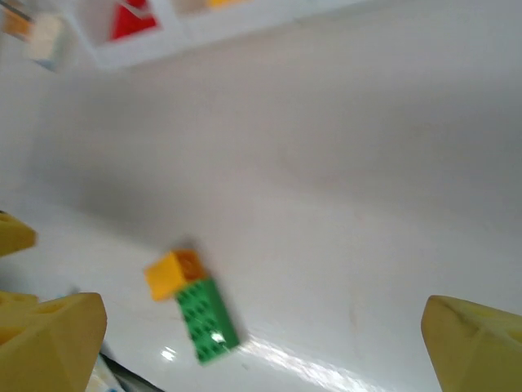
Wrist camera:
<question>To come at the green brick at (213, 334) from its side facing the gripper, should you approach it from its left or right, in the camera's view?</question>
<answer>right</answer>
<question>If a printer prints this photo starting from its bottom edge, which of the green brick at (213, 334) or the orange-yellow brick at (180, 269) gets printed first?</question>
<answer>the green brick</answer>
